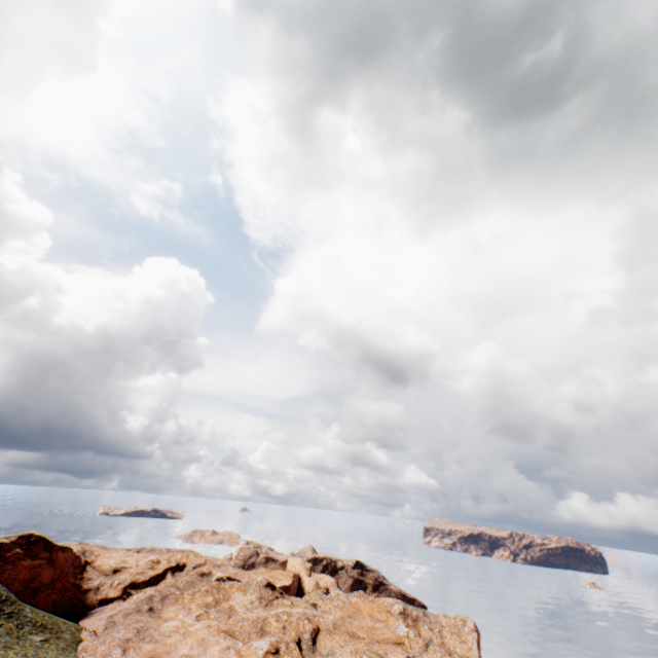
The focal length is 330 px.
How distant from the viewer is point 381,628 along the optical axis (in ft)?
145

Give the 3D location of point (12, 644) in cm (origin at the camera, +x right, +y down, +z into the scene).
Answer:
(-2492, 2484, 2594)

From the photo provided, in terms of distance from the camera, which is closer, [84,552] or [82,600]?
[82,600]

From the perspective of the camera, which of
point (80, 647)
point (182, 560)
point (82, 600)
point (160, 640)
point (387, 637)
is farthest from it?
point (182, 560)

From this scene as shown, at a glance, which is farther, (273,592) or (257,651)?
(273,592)

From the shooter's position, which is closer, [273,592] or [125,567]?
[273,592]

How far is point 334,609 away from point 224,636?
1880cm

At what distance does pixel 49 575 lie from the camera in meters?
43.7

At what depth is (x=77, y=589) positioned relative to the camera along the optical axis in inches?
1848

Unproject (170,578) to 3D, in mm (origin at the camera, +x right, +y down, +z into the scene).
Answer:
(-29301, 45990, 60688)

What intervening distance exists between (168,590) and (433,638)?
44.7 m

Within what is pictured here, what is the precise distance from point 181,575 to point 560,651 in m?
83.1

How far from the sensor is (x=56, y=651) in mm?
27703

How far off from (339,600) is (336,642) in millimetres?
15027

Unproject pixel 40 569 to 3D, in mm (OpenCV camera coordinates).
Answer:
(-37637, 31331, 42938)

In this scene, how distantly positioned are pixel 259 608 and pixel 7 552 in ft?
110

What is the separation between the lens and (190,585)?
50625 mm

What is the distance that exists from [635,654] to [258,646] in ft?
320

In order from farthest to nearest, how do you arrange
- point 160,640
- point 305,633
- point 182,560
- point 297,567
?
point 297,567 > point 182,560 > point 305,633 > point 160,640

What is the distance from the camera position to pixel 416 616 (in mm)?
60719

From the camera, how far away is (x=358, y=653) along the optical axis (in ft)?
111

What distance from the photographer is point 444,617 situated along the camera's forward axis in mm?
62562

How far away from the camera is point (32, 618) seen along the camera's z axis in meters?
31.3
